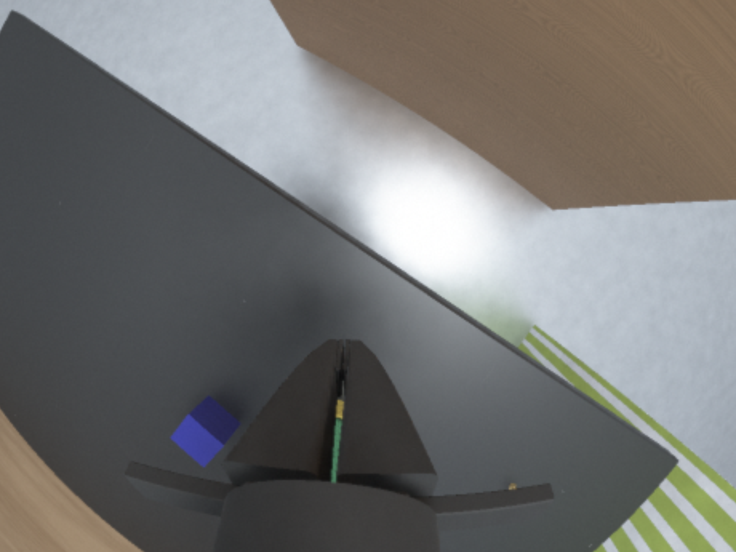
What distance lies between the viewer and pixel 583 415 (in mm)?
267

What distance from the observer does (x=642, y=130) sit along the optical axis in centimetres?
42.0

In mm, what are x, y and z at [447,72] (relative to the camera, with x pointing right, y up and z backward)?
(167, 428, -698)

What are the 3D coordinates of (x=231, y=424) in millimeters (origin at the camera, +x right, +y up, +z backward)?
(-113, -124, -281)

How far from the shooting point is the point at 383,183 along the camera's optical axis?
45.52 inches

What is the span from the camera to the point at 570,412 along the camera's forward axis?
0.877ft

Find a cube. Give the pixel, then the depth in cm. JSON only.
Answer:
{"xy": [205, 431], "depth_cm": 25.5}

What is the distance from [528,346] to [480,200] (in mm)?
499

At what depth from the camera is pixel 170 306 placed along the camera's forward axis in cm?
28.2

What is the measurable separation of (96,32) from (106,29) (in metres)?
0.07

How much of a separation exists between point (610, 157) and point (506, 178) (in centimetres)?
56.6

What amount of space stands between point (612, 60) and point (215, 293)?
0.51 metres

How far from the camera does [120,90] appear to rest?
26.0 centimetres

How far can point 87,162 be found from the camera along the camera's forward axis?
0.892ft

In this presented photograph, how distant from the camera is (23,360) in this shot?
0.32 m
